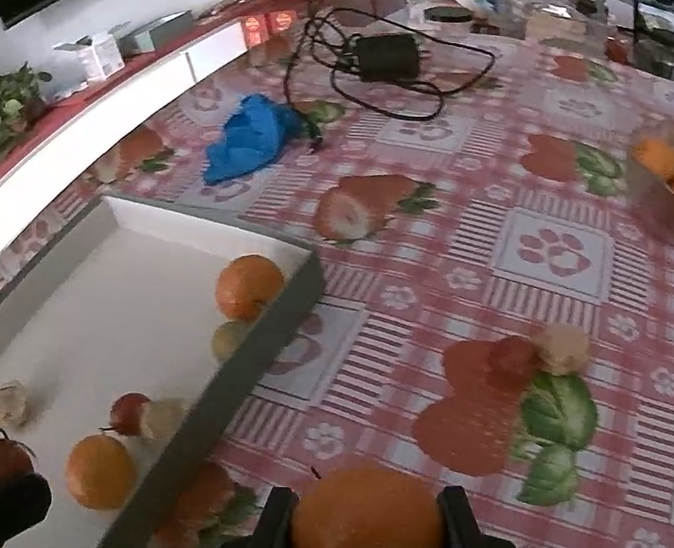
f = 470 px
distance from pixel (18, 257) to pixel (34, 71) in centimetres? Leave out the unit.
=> 167
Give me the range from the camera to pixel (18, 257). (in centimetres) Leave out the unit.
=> 33
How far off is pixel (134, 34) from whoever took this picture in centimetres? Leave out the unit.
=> 178
